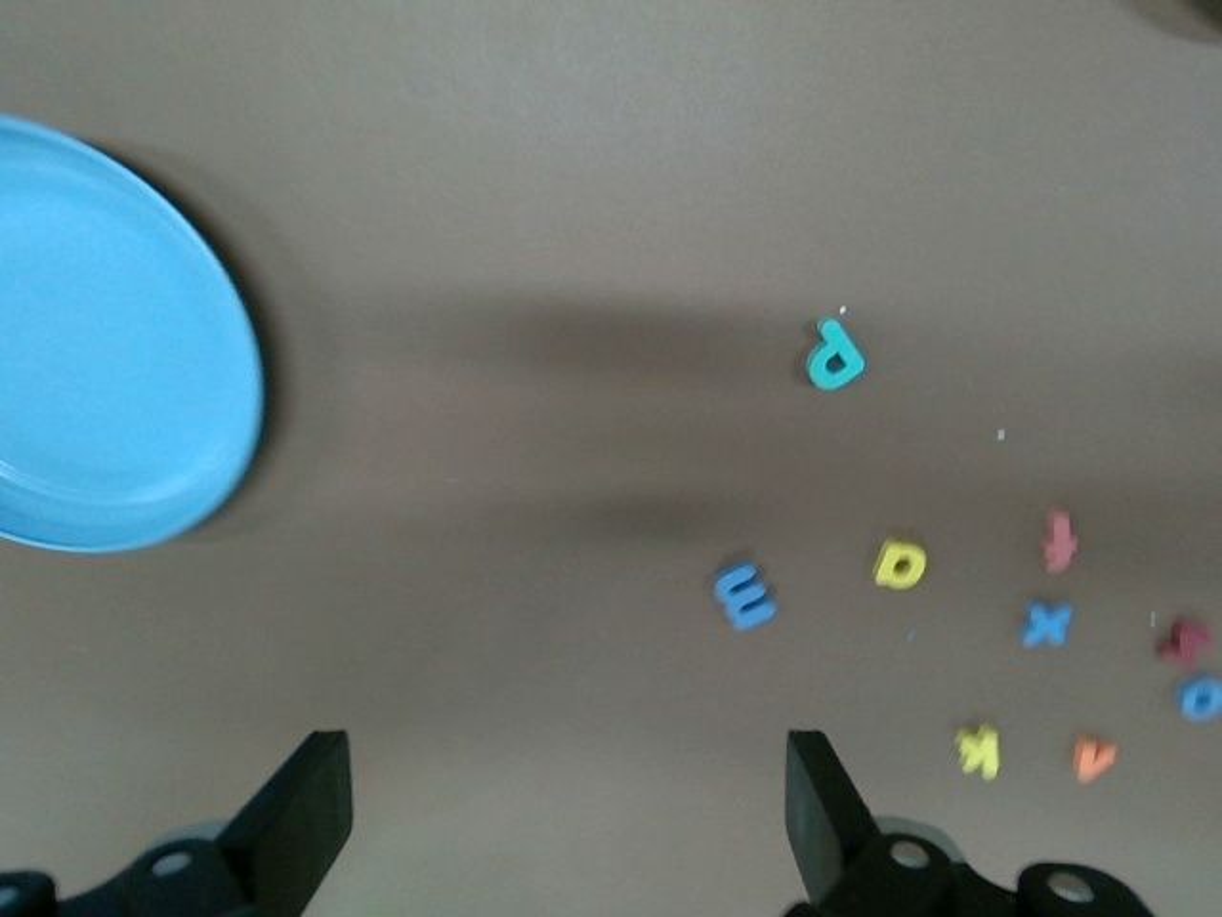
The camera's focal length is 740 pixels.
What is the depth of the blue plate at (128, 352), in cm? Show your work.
Real size ≈ 17.7 cm
Edges: (131, 172), (131, 547)
Size in pixels = 547 - 172 = 375 px
Distance = focal length × real size / size in pixels = 740 × 17.7 / 375 = 34.9 cm
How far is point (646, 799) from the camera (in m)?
0.46
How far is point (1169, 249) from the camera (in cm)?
35.1
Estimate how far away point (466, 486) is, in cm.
38.5
